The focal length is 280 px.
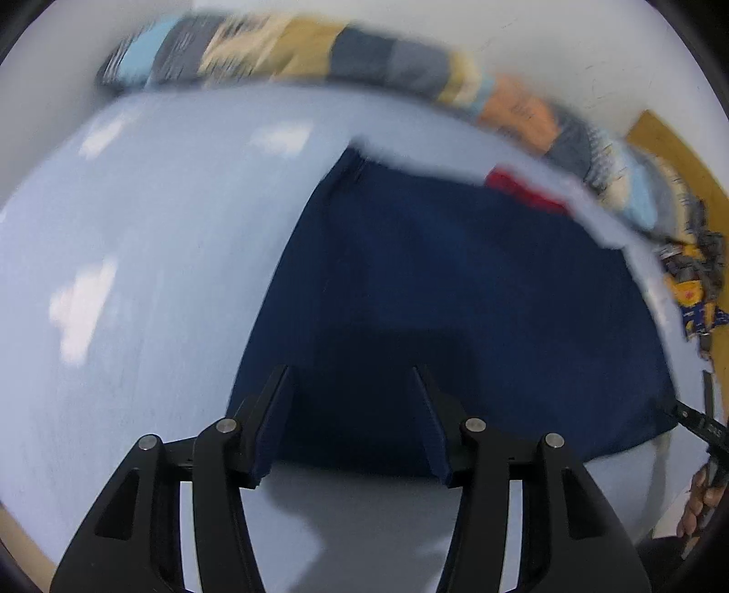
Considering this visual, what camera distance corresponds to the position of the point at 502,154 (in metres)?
0.40

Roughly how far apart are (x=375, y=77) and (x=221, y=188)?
1.244ft

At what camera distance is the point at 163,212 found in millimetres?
212

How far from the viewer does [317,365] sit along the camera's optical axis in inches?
6.07

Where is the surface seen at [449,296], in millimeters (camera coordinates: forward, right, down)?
(197, 73, -1)

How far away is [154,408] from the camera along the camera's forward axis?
0.438 ft

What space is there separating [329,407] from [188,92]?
2.029 feet

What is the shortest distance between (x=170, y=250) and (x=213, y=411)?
0.14 meters

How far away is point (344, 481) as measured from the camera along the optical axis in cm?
12.9

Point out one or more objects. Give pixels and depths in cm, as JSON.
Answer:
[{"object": "light blue bed sheet", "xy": [151, 255], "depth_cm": 18.8}, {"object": "dark navy garment", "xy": [447, 283], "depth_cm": 20.3}]

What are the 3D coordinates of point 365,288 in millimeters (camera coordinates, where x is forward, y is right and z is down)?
(188, 10, -7)

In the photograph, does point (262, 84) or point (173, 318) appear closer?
point (173, 318)

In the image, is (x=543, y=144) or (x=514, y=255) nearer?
(x=514, y=255)

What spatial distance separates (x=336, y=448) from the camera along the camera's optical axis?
0.14 metres

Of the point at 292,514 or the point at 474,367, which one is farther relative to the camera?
the point at 474,367

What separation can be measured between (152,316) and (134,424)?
0.255 ft

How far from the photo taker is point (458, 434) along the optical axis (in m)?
0.07

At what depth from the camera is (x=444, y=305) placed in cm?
19.3
